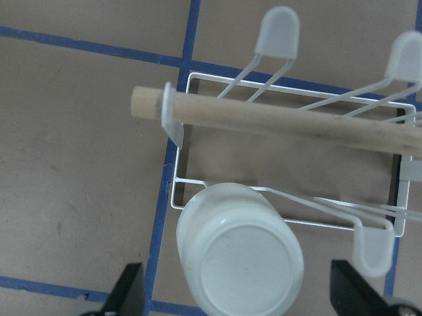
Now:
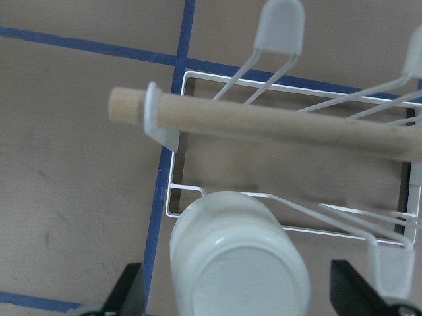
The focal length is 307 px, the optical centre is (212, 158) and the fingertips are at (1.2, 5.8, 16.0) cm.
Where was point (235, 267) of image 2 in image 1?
[237, 243]
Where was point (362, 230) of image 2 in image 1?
[352, 215]
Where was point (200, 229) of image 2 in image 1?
[206, 212]
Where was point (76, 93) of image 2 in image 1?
[87, 92]
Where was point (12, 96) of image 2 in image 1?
[26, 95]
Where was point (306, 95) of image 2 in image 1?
[302, 96]
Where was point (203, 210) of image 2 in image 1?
[208, 197]
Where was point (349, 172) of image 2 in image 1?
[342, 168]
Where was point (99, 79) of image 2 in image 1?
[108, 79]
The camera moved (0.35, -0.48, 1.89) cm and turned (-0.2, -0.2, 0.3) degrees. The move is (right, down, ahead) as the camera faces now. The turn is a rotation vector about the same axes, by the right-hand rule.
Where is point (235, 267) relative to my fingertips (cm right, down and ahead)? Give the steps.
Same point in image 1: (237, 243)
Lens distortion: small
Without the rotation = (237, 243) rotated by (0.2, 0.2, -0.3) degrees = (238, 242)
Disparity in y = 242 - 267 = -25 px
Pixels from centre = 242 - 158 = 84 px
Depth = (focal length * move down - pixels from centre * move ahead) / disparity = (307 * (-0.48) - 84 * 1.89) / (-25) = (-147.36 - 158.76) / (-25) = -306.12 / (-25) = 12.2 cm
Right of the camera = (x - centre x) * depth / focal length = (235 - 212) * 12.2 / 307 = 0.9 cm
Down from the camera = (y - centre y) * depth / focal length = (267 - 158) * 12.2 / 307 = 4.3 cm
Offset = (right, down, depth) - fingertips = (0.9, 4.3, 12.2) - (1.2, 5.8, 16.0) = (-0.3, -1.5, -3.8) cm
Between the fingers? no
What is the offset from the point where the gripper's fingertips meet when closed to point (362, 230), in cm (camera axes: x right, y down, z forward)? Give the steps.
Same point in image 1: (352, 215)
Lens distortion: too large to triangulate
Depth by eye: about 28.8 cm
Right of the camera: about 14.2 cm
Down from the camera: about 6.9 cm
Offset = (right, down, depth) - fingertips = (14.2, 6.9, 28.8) - (1.2, 5.8, 16.0) = (13.0, 1.1, 12.8) cm
Between the fingers? no
